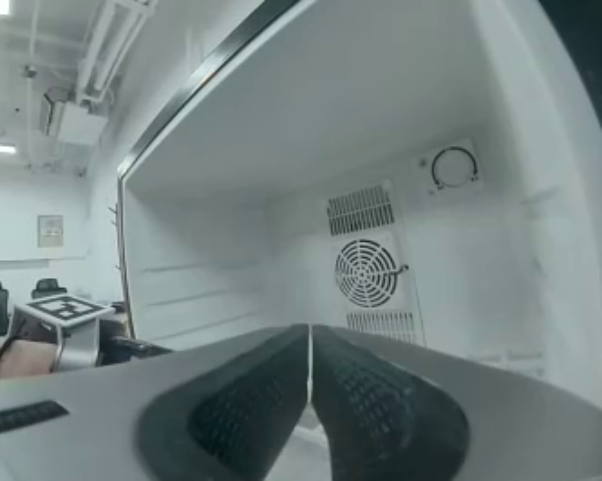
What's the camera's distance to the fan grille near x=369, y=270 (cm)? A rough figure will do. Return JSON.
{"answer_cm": 31}
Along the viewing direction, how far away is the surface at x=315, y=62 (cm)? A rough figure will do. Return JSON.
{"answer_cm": 13}
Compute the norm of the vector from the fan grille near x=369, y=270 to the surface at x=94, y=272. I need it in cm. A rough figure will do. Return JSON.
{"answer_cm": 451}
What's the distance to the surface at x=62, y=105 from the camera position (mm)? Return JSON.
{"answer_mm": 2055}
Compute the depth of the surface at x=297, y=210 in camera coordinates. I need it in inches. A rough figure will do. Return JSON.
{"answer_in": 15}
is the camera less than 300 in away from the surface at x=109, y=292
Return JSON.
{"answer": true}
